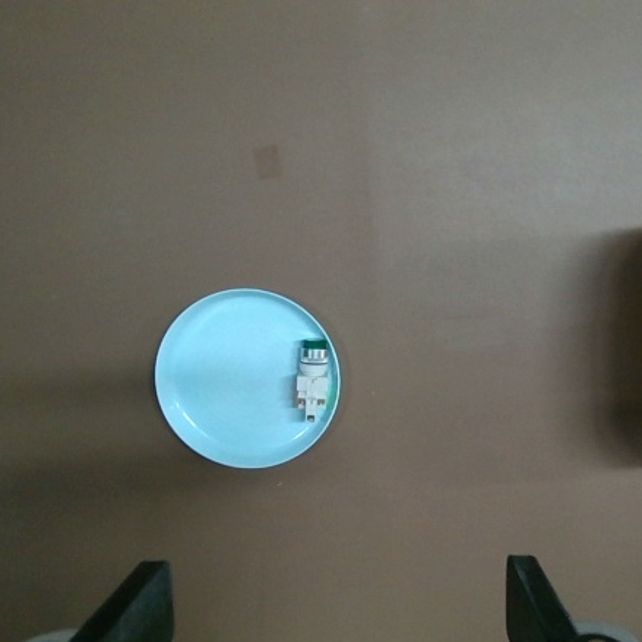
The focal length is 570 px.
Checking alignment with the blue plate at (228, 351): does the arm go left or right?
left
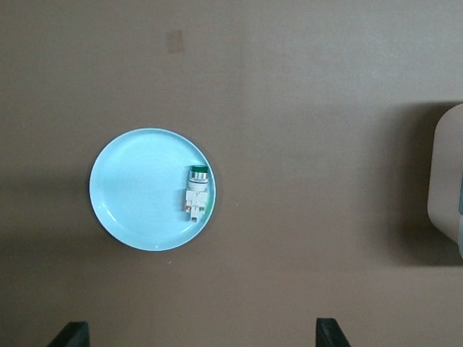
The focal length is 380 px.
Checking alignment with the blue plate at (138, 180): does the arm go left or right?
left
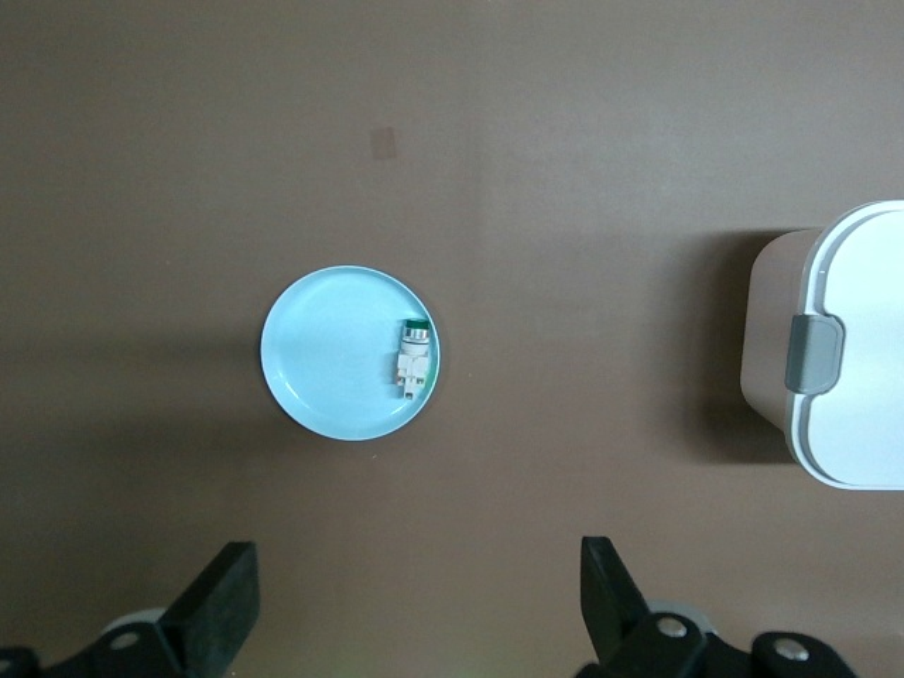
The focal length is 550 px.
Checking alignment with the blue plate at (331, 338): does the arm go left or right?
left
